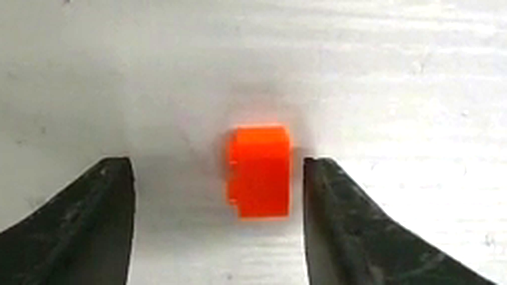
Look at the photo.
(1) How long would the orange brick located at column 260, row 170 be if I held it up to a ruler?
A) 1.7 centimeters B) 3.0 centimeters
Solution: A) 1.7 centimeters
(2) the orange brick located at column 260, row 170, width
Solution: 1.1 centimeters
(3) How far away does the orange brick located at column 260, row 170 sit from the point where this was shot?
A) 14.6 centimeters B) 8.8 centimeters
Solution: A) 14.6 centimeters
